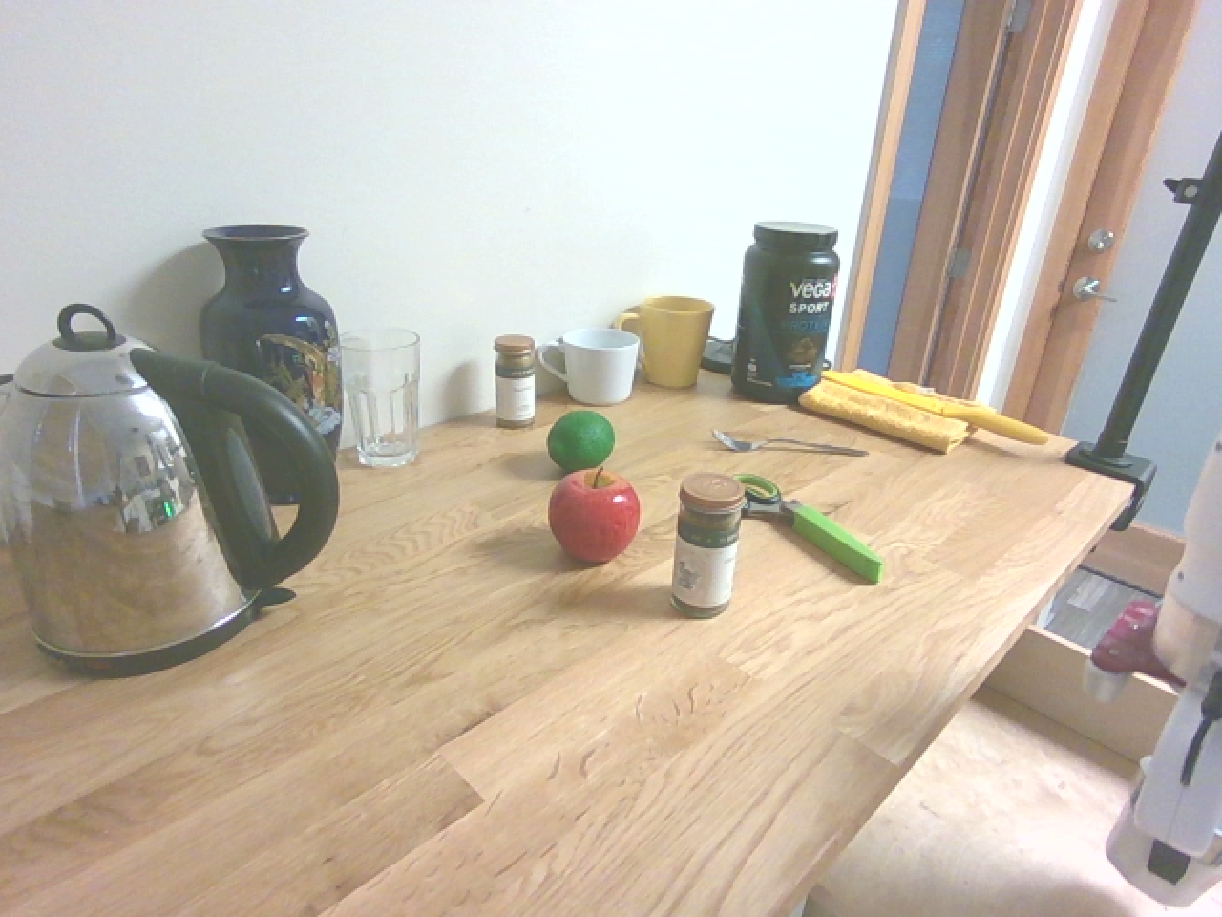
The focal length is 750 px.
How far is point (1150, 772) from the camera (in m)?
0.438
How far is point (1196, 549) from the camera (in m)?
0.452
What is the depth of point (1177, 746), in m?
0.428
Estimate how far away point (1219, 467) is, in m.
0.435
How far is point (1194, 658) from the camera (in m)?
0.456
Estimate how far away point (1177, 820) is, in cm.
43.0
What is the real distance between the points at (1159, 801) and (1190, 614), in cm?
11.2
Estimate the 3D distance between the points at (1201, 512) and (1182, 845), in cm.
19.3
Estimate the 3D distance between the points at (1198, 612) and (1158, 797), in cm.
11.3
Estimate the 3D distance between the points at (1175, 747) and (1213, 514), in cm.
13.6
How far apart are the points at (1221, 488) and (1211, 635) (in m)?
0.089
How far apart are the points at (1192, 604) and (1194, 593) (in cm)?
0.7
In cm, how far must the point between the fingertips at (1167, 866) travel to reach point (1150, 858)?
1.5
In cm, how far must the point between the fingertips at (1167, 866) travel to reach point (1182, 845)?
14.4
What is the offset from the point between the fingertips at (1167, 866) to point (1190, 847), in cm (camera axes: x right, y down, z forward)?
-6.7, -7.0, -10.8
